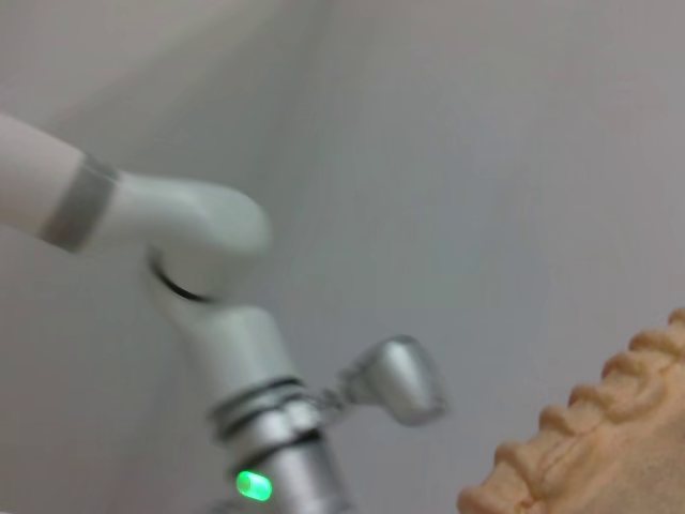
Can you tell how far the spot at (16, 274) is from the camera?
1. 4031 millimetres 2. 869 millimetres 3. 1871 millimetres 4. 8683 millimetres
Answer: 2
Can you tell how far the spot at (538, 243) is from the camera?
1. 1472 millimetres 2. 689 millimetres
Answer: 2
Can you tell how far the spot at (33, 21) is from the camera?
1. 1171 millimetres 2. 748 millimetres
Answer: 2
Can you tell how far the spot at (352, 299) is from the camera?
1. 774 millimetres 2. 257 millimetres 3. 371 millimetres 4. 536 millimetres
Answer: 1
